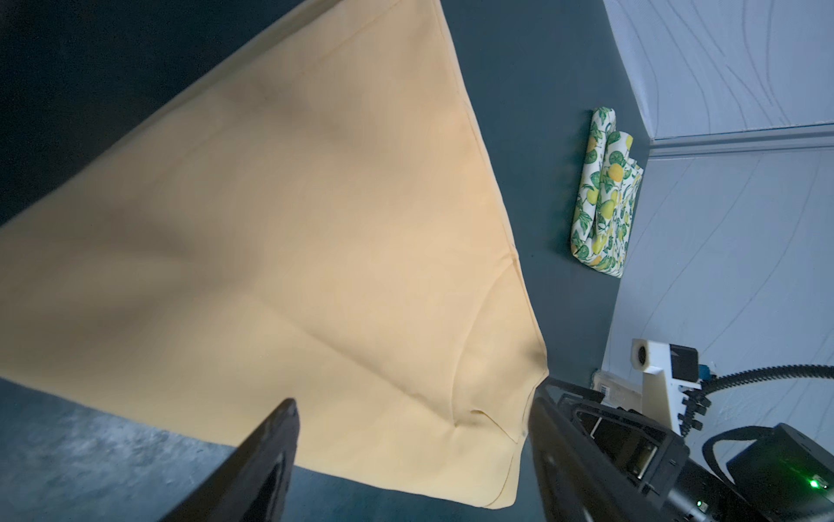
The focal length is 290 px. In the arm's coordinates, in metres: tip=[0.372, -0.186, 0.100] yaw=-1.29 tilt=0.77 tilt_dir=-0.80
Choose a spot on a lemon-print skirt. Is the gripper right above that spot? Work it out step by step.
Lemon-print skirt: pixel (604, 194)
Spot straight below the gripper: (307, 336)
Gap right in the picture ≈ 0.374 m
Gap up in the picture ≈ 0.083 m
Picture right, in the arm's axes = (cos(yaw), sin(yaw)) = (cos(-1.29), sin(-1.29)) = (0.277, -0.961)
Picture up, in the arm's axes = (-sin(yaw), cos(yaw)) = (0.961, 0.277)
Move = gap right × picture right + gap up × picture up = 0.374 × (0.277, -0.961) + 0.083 × (0.961, 0.277) = (0.183, -0.336) m
Target = tip + move = (0.372, -0.186) + (0.183, -0.336) = (0.555, -0.522) m
Distance to move = √(0.183² + (-0.336)²) = 0.383 m
Lined up (within 0.02 m)? 0.383 ≥ 0.02, so no
